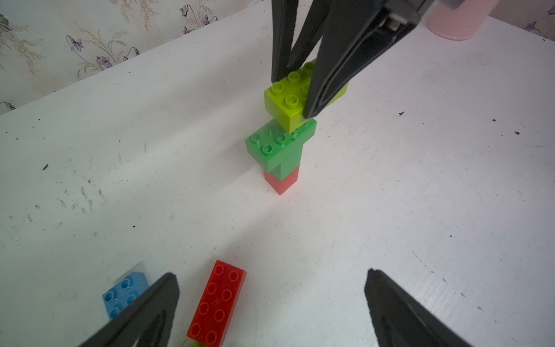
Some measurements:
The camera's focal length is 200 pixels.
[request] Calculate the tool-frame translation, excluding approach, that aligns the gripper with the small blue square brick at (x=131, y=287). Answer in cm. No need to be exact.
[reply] left by 14 centimetres; down by 10 centimetres
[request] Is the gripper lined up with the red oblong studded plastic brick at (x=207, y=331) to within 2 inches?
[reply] no
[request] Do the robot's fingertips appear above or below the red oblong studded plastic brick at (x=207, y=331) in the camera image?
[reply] above
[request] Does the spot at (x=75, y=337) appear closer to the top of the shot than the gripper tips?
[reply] no
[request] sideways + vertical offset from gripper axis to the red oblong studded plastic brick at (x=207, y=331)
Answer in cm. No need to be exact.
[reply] left by 6 centimetres; down by 11 centimetres
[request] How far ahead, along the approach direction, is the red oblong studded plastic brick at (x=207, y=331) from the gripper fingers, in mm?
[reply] 34 millimetres
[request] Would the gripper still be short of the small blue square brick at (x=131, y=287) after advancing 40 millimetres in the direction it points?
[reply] yes
